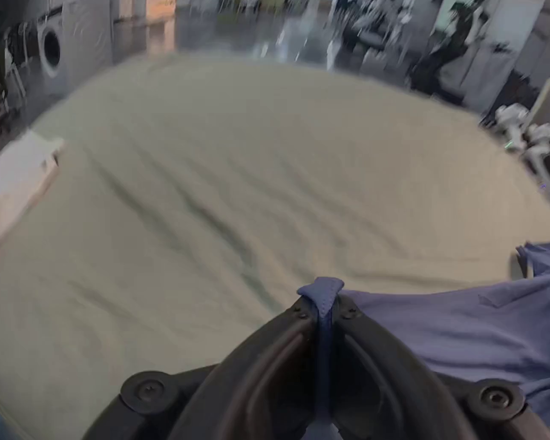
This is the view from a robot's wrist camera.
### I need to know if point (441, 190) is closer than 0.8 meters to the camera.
yes

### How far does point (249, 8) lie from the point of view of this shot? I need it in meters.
4.0

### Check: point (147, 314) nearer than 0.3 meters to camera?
yes

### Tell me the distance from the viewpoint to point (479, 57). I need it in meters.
1.8

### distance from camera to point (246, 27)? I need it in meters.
3.6

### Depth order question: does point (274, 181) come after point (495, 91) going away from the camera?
no

